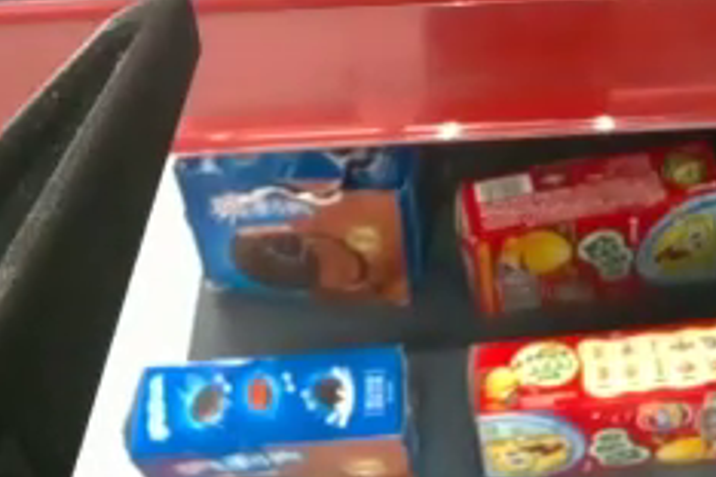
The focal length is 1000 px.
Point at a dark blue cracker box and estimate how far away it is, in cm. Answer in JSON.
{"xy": [264, 435], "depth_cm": 47.1}
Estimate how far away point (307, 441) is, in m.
0.469
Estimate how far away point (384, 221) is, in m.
0.563
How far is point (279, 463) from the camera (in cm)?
48.0
